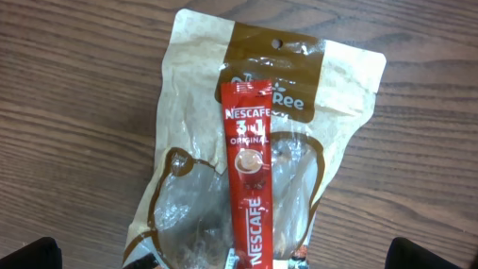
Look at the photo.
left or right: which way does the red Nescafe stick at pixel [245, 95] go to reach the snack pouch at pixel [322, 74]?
right
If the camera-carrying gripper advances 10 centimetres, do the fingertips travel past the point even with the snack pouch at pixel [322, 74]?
no
